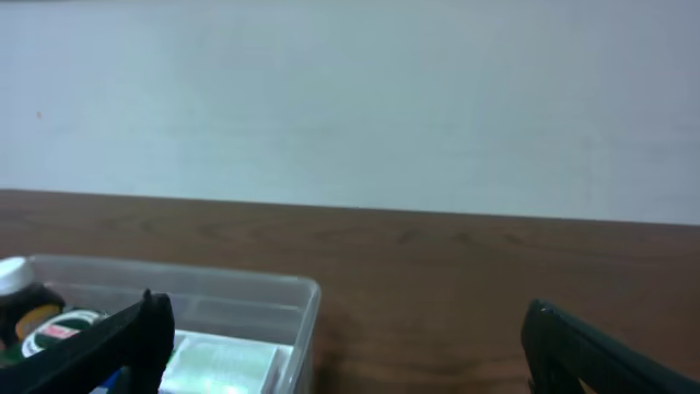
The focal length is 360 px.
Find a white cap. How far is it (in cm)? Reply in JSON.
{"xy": [18, 269], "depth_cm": 32.2}
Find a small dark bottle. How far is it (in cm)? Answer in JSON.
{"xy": [30, 302], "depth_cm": 32.9}
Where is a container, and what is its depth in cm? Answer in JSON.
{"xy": [248, 305], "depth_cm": 33.7}
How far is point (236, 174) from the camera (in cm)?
64.9
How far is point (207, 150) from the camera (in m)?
0.637
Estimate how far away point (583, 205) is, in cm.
59.2
